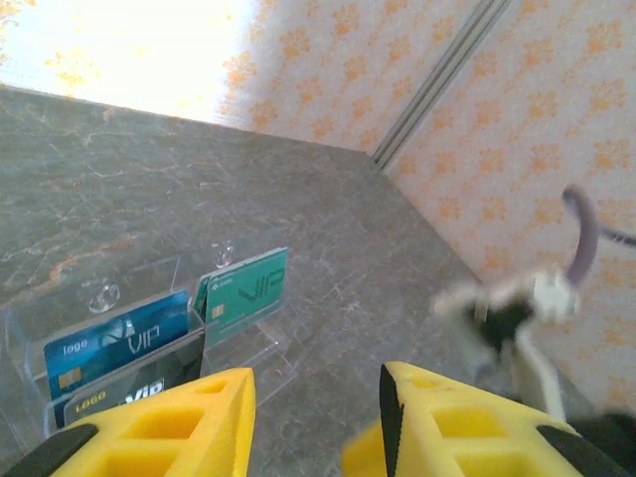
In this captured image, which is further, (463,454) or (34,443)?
(34,443)

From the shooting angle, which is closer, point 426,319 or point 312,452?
point 312,452

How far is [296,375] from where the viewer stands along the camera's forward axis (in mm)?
366

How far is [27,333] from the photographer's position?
0.28m

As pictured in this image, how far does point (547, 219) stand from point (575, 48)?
28.6cm

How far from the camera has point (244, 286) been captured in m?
0.30

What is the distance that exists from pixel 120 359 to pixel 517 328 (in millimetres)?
210

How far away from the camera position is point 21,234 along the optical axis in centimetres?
32.6

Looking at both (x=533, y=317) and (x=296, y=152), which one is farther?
(x=296, y=152)

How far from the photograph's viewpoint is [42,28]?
43.3cm

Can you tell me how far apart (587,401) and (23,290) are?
2.456 ft

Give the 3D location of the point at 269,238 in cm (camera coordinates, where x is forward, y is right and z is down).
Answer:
(49.3, -5.5, -0.2)

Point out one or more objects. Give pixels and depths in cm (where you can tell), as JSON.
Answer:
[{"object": "black card", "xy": [134, 390], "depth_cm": 22.5}, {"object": "clear plastic tray", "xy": [260, 343]}, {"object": "grey table", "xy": [328, 219], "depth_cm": 60.0}, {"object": "blue card", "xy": [117, 343], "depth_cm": 22.0}, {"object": "teal-green card", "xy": [243, 296], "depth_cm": 30.3}]

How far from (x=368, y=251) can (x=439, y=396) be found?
0.52 m

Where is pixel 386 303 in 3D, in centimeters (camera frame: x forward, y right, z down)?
(51.7, 9.6, 8.5)

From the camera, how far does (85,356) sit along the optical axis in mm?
206

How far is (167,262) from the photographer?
38.3 cm

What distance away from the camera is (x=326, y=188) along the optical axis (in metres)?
0.67
